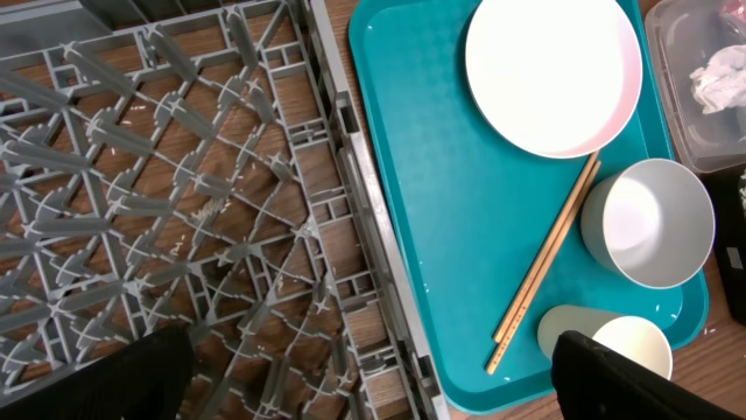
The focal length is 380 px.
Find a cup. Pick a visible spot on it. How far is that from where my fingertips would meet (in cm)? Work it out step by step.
Where the fingertips would meet: pixel (370, 345), depth ≈ 9.5 cm
Cup: pixel (648, 215), depth ≈ 39.3 cm
Ahead = object depth − fingertip depth = 39.3 − 9.5 = 29.8 cm
Right of the fingertips ≈ 28.9 cm
Down from the fingertips ≈ -2.9 cm
Distance = √(ahead² + right² + down²) = √(29.8² + 28.9² + (-2.9)²) = 41.6 cm
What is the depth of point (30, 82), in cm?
27.7
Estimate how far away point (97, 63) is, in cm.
27.4
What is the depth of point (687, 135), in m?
0.399
